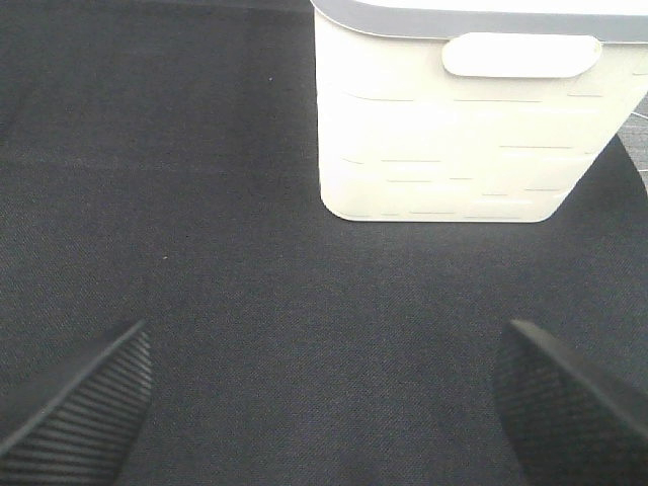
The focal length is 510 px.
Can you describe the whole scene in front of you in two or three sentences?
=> An off-white container with a grey rim and a rounded pale tab or handle on its side sits at the top right, partly out of view. It rests on a dark, fabric-like surface that is otherwise mostly empty. Two dark, ridged gripper fingers reach in from the lower corners.
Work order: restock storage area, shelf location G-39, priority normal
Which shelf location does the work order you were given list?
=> Shelf location G-39.
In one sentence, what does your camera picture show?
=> It shows a pale bin-like container on a dark cloth-like surface, with your two ridged gripper fingers at the lower corners.
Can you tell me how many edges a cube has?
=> A cube has 12 edges.
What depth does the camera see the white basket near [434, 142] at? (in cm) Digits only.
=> 35.6
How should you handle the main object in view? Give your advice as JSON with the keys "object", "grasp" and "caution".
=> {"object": "off-white container", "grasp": "grip the rim or an edge firmly but gently", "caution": "keep it level in case there is something inside, and avoid squeezing the walls"}
